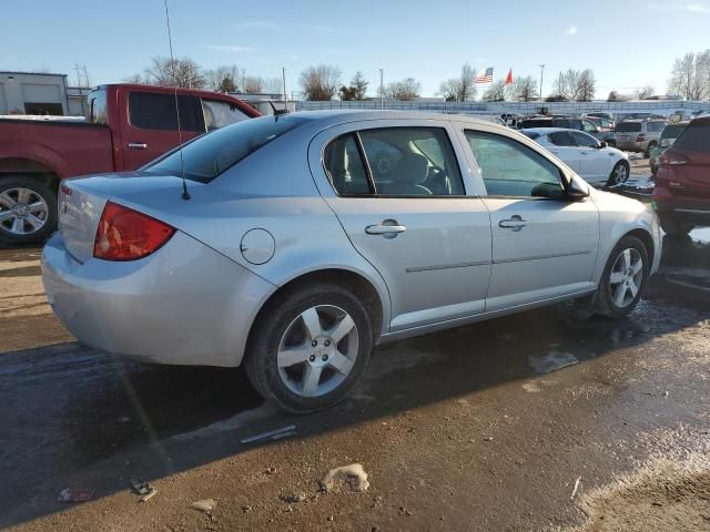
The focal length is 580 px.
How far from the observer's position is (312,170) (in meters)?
3.17

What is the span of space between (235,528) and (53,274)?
1.67 meters

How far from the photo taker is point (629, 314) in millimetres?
5117

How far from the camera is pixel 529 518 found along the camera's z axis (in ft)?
8.02

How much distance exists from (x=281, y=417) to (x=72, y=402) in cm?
122

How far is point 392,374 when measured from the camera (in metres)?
3.85

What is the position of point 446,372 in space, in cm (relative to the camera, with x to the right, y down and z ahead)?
(61, 71, 388)

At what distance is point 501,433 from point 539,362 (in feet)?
3.60

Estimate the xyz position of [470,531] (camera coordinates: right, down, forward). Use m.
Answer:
(0.47, 1.07, 2.36)

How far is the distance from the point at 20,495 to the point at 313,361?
147 cm

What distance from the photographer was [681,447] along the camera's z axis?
3020 millimetres

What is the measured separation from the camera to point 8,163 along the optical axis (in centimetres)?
707

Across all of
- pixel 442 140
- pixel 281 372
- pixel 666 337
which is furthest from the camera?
pixel 666 337

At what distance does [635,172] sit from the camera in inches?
802

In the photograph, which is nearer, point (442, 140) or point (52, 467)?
point (52, 467)

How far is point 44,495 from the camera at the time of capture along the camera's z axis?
2.51 meters

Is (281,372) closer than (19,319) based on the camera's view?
Yes

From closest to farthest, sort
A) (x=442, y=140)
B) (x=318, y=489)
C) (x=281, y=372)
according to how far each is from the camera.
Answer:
(x=318, y=489), (x=281, y=372), (x=442, y=140)

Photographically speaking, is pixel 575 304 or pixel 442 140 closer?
pixel 442 140

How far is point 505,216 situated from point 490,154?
0.50 meters

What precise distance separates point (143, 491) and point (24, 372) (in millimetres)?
1692

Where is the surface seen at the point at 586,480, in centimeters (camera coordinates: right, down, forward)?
(108, 100, 272)

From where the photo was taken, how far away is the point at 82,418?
3174 millimetres
